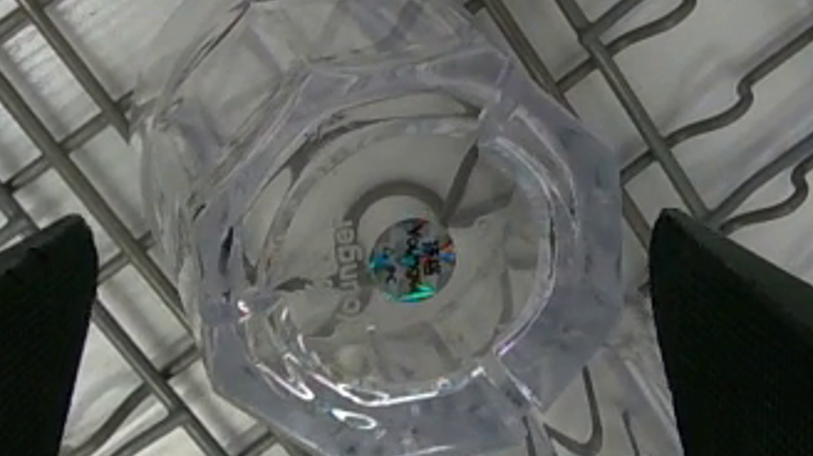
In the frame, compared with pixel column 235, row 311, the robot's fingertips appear higher.
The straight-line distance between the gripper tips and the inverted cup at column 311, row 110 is 2.5cm.
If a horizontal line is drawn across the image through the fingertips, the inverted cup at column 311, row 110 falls above it.
